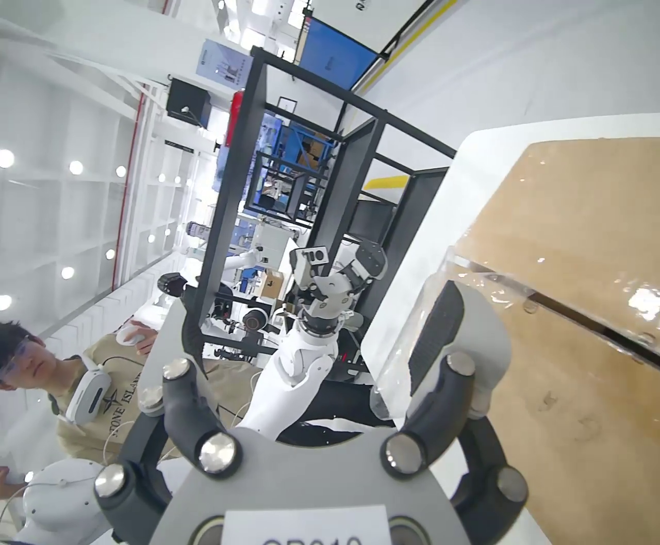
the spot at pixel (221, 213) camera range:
60.8 centimetres
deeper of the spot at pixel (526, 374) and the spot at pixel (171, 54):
the spot at pixel (171, 54)
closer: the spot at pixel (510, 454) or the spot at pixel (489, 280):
the spot at pixel (510, 454)
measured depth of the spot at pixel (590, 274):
13.7 centimetres
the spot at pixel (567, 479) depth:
12.1 centimetres
